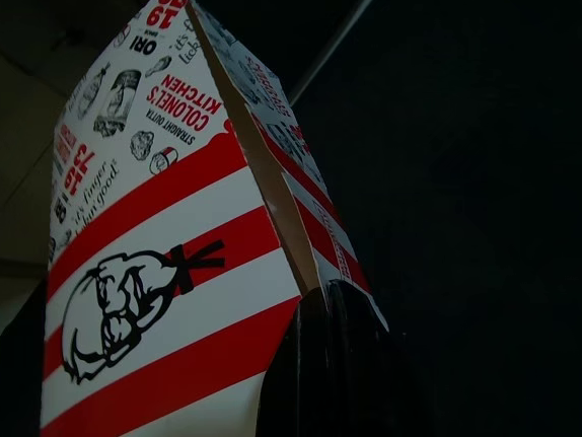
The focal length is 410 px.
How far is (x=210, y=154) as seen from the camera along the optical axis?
5.56 inches

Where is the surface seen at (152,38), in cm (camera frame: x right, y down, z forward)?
(-6.1, -7.9, 17.8)

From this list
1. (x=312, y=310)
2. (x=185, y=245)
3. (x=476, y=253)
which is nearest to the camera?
(x=312, y=310)

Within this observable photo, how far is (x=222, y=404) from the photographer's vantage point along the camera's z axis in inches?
4.27

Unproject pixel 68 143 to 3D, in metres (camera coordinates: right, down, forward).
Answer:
(-0.105, -0.035, 0.192)

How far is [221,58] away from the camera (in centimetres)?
16.1

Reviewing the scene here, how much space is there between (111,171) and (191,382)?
9.4 centimetres

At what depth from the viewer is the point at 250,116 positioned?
0.15 m

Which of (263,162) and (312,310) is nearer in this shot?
(312,310)

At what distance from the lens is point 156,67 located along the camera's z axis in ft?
0.56

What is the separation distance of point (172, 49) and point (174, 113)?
33 millimetres

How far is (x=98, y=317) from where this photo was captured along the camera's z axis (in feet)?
0.46

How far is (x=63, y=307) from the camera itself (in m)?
0.15

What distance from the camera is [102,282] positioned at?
0.14 metres

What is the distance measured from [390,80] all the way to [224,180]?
19.96 inches

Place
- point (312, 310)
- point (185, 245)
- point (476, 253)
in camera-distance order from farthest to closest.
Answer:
point (476, 253) → point (185, 245) → point (312, 310)

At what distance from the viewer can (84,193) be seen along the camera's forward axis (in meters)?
0.17

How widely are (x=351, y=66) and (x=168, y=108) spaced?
0.49m

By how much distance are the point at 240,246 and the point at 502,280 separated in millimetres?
466

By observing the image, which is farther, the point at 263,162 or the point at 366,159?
the point at 366,159

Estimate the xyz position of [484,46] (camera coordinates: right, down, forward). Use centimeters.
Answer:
(26.5, -23.6, 55.3)

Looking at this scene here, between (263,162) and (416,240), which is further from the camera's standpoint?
(416,240)

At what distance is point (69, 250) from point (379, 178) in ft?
1.48
